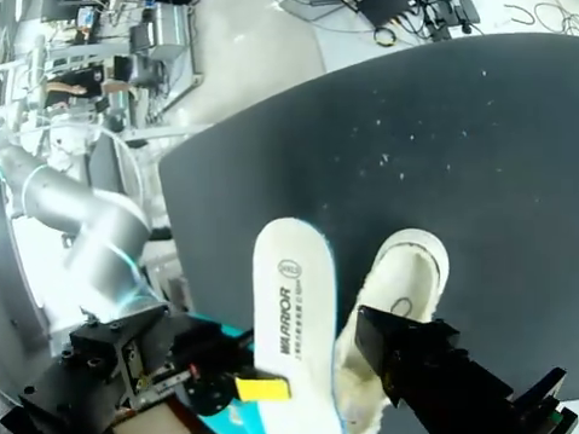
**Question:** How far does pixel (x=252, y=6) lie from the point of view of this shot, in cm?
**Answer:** 105.8 centimeters

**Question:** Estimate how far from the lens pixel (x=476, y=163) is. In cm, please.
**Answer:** 18.2 centimeters

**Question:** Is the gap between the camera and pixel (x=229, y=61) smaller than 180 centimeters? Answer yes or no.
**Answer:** yes

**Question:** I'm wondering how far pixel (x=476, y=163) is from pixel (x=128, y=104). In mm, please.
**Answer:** 3251 millimeters

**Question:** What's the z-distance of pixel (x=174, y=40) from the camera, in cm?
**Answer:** 131.3 centimeters

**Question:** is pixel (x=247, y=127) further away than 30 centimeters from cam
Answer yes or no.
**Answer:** yes

